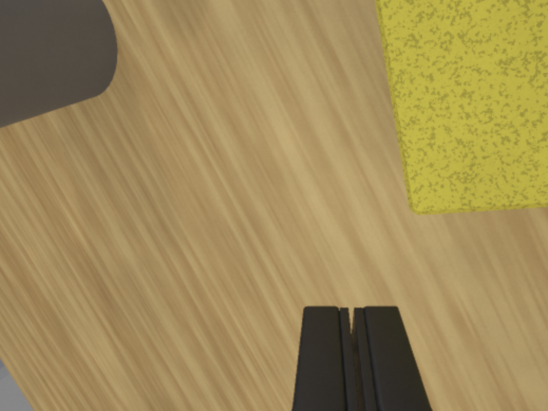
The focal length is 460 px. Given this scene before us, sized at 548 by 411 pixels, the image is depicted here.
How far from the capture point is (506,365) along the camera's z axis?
0.588 ft

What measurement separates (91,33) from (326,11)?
4.21 inches

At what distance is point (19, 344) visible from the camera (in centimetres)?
38.0

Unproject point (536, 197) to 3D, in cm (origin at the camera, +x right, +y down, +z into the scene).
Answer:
(7.0, -0.2, 11.8)

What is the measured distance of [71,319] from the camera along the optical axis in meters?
0.33

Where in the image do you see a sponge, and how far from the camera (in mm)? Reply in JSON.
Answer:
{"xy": [511, 83], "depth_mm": 113}

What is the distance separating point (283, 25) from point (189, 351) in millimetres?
192

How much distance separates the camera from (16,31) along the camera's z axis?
17.5cm

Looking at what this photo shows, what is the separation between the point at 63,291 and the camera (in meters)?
0.32

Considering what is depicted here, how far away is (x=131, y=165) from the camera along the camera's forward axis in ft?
0.81

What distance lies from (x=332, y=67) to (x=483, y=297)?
0.11m

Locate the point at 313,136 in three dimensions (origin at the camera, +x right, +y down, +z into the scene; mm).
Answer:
(16, -28, 188)

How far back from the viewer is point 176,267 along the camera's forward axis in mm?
256

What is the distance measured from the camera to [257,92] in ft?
0.64

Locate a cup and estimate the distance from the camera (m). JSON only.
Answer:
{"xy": [30, 44], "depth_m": 0.181}
